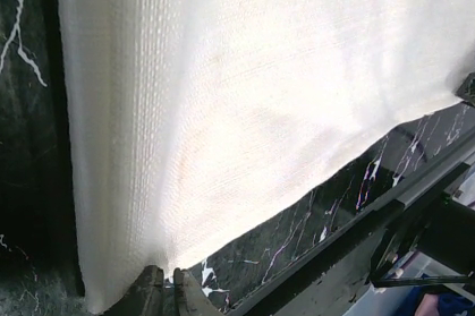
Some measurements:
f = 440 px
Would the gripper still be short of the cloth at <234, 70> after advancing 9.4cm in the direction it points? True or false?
False
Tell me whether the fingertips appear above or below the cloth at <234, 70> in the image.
Below
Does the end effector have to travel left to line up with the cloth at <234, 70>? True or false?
False
